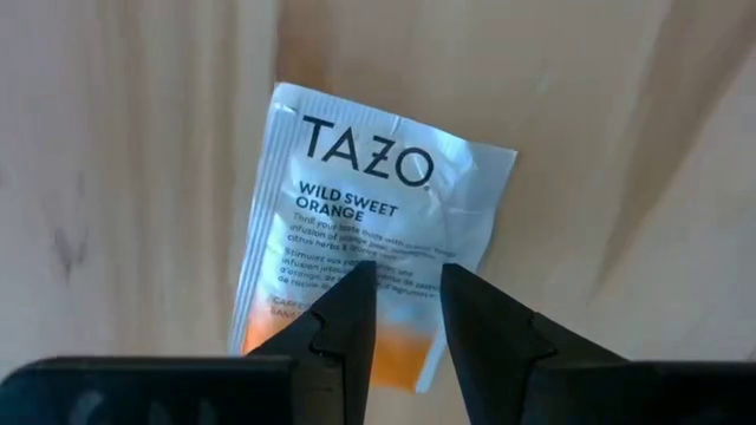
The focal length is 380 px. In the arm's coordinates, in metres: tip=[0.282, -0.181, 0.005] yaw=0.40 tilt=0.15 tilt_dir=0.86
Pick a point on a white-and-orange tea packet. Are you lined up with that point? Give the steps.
White-and-orange tea packet: at (378, 202)
Where the gripper would land: (416, 282)
Offset right in the image: about -0.010 m
Offset up in the image: about 0.024 m
Image right, in the arm's axes = (cos(yaw), sin(yaw)) = (cos(0.40), sin(0.40)) = (0.921, 0.389)
Image up, in the arm's axes = (-sin(yaw), cos(yaw)) = (-0.389, 0.921)
Move = offset right * image right + offset up * image up = -0.010 * (0.921, 0.389) + 0.024 * (-0.389, 0.921) = (-0.019, 0.018) m
Target = tip + move = (0.282, -0.181) + (-0.019, 0.018) = (0.263, -0.163) m
Length of the move = sqrt((-0.019)^2 + 0.018^2) = 0.026 m
Lined up (within 0.02 m)? 0.026 >= 0.02, so no
